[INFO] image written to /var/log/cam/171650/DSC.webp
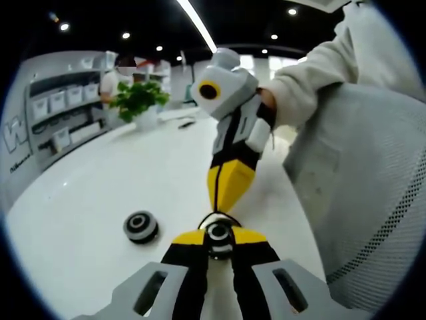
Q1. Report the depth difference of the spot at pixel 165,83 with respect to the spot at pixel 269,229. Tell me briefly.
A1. I'd say 368.3 cm.

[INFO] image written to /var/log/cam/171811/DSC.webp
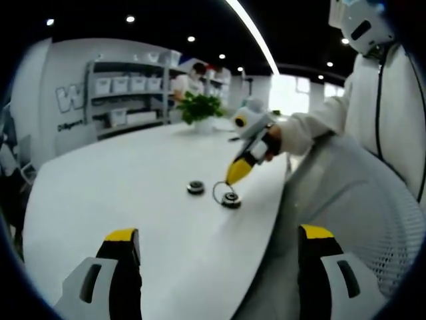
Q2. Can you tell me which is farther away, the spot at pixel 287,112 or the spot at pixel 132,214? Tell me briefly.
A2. The farther one is the spot at pixel 287,112.

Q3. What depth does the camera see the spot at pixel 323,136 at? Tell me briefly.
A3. The spot at pixel 323,136 sits about 30.9 cm away.

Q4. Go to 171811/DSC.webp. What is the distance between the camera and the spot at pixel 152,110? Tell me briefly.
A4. Approximately 274.5 cm.

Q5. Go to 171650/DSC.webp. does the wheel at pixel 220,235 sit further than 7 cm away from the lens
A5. yes

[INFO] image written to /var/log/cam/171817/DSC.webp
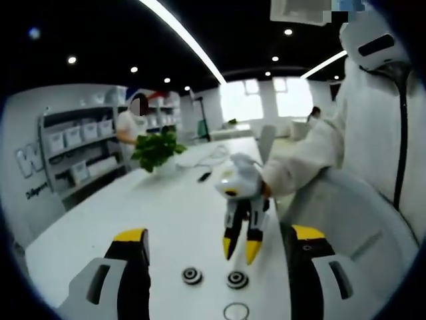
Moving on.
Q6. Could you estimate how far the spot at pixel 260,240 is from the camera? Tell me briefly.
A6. Somewhere near 21.6 cm.

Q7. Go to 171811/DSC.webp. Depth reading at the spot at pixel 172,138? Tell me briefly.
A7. Estimated at 85.2 cm.

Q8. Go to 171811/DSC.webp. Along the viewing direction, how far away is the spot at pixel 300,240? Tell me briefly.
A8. Roughly 8.5 cm from the viewpoint.

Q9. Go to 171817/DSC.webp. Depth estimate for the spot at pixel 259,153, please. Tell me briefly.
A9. That's 104.4 cm.

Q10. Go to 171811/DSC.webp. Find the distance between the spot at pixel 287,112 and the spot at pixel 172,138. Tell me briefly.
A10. Just about 501.7 cm.

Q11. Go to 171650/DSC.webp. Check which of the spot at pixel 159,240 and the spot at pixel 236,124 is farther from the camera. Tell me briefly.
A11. The spot at pixel 236,124 is further.

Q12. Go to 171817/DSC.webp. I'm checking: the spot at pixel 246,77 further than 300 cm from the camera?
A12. yes

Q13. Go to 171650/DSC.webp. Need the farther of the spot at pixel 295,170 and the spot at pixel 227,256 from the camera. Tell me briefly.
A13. The spot at pixel 295,170 is deeper.

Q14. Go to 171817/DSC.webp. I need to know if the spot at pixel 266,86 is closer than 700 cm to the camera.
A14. yes

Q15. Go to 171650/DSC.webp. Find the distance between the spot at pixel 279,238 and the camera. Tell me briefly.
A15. That's 12.3 cm.

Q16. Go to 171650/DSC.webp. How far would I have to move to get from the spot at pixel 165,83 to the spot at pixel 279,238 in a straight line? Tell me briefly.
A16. It comes to 486.0 cm.

